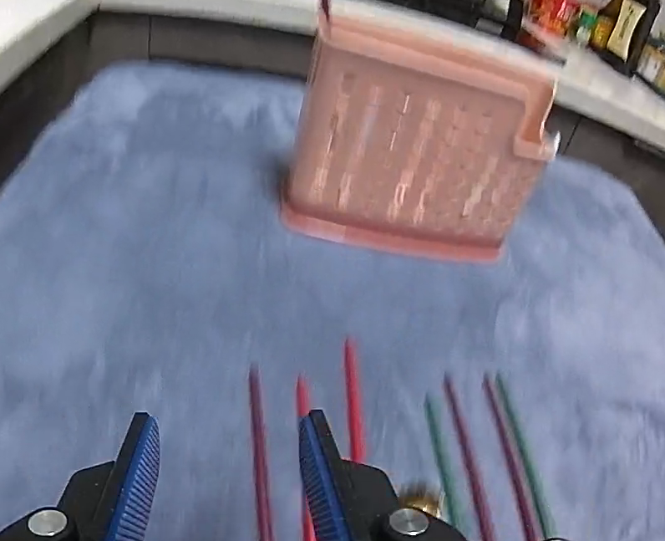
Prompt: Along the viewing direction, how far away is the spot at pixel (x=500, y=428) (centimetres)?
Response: 29.9 cm, roughly.

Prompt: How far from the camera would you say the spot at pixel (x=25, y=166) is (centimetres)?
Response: That's 35.5 cm.

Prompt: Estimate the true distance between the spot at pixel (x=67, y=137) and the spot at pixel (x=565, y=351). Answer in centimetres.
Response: Best guess: 44.3 cm.

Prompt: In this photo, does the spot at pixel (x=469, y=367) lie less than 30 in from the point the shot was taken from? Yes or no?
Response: Yes.

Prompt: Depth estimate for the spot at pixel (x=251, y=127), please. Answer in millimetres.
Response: The camera is 466 mm from the spot at pixel (x=251, y=127).

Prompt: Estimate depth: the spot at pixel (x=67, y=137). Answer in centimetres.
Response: About 39.1 cm from the camera.

